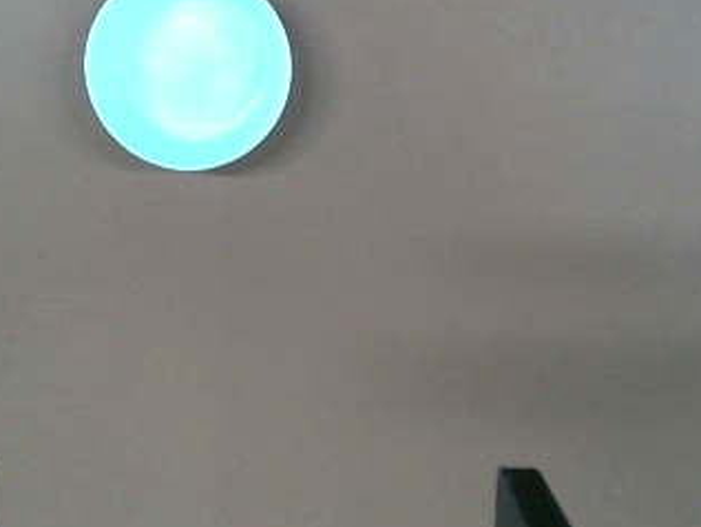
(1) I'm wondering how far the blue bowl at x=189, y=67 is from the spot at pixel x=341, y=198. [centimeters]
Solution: 12.7 centimeters.
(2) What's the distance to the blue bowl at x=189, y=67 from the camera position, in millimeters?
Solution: 517 millimeters.
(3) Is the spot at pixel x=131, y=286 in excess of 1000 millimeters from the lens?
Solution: No.
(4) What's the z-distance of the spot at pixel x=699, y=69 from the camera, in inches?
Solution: 21.4 inches.
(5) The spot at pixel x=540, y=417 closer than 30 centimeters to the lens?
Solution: No.
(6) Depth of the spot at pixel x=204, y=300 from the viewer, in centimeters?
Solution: 56.2 centimeters.
